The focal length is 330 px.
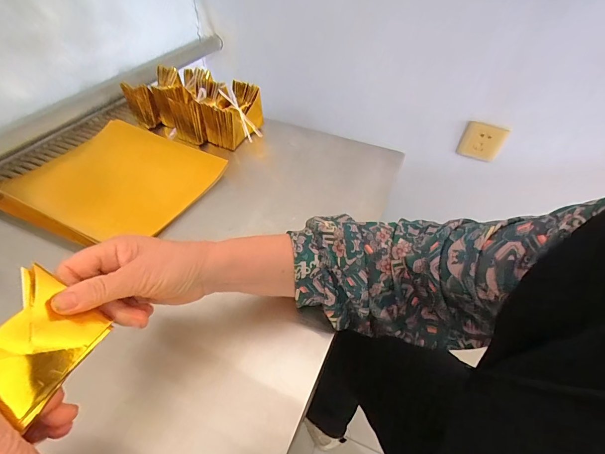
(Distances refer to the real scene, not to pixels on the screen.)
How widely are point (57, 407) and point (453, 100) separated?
0.741 metres

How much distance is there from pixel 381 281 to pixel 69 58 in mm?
665

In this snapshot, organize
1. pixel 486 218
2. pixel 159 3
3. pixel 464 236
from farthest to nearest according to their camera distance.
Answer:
pixel 486 218
pixel 159 3
pixel 464 236

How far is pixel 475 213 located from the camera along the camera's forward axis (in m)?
0.851

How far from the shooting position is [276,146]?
0.591 meters

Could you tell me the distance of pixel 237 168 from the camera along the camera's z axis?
22.41 inches

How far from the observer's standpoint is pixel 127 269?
0.261 m

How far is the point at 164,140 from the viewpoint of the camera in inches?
20.75

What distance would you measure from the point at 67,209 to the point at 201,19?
575mm

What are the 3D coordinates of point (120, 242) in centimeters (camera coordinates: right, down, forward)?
(-15.4, 1.3, 27.7)

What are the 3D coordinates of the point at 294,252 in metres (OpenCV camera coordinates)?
(-0.008, 0.025, 0.323)

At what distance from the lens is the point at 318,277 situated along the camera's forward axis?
0.328 meters

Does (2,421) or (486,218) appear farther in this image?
(486,218)

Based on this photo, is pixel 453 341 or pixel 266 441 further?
pixel 266 441

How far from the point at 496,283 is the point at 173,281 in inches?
10.33

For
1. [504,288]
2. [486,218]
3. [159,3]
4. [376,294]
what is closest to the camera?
[504,288]

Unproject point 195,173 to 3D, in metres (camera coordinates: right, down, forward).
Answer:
(-0.174, -0.087, 0.535)

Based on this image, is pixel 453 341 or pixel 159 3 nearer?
pixel 453 341

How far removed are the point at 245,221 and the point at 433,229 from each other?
0.249m

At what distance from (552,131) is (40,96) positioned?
3.267 ft

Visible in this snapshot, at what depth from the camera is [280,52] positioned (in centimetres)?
77.2

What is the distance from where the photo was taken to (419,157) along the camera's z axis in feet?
2.941

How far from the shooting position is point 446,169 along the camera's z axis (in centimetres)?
79.6
